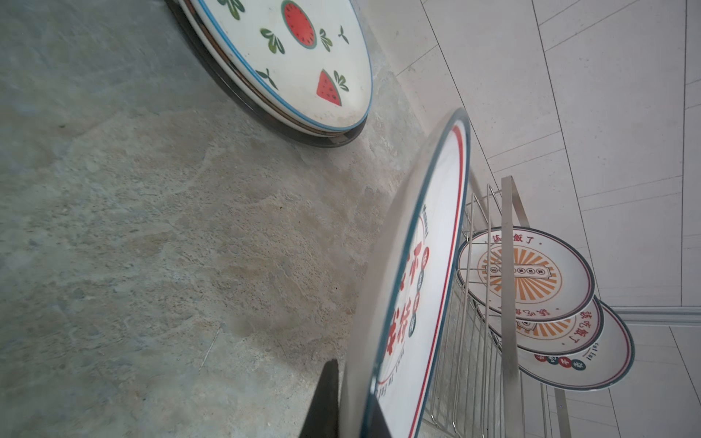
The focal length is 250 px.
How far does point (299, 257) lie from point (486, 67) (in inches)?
17.76

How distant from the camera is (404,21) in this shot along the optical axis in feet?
1.346

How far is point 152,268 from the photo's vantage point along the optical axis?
0.141 metres

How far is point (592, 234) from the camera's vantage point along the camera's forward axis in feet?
1.816

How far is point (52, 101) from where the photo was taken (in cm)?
12.5

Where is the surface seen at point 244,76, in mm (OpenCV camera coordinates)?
(-64, -98, 164)

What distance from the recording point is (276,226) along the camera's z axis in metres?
0.204

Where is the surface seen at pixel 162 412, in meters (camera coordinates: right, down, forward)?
(-0.096, 0.091, 0.133)

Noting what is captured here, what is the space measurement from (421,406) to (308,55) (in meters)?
0.295

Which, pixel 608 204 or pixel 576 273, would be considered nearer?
pixel 576 273

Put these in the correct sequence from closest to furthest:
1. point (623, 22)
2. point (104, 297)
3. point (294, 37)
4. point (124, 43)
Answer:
point (104, 297), point (124, 43), point (294, 37), point (623, 22)

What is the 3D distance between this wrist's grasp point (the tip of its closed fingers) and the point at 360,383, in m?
0.035

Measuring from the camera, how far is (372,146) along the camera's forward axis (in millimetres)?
336

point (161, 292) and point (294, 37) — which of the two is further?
point (294, 37)

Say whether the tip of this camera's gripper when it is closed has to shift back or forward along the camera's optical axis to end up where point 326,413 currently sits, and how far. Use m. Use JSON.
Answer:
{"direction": "back", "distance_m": 0.028}

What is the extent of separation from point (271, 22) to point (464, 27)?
351 mm

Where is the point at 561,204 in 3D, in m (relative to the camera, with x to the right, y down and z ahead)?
(0.486, -0.059, 0.532)

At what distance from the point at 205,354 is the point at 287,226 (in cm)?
10.4

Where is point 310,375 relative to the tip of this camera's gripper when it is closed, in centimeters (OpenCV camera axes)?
(-2.2, 5.9, 10.9)

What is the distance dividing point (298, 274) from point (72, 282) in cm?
13.3

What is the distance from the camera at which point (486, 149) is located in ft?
1.669

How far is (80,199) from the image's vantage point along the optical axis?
0.411 feet

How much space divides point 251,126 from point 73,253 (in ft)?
0.454

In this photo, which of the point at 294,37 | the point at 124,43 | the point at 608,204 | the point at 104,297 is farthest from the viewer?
the point at 608,204

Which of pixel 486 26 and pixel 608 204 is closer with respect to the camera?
pixel 486 26

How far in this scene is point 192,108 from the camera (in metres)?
0.173

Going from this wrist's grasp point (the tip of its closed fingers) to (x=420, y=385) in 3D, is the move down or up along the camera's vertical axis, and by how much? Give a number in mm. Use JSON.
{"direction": "down", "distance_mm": 58}
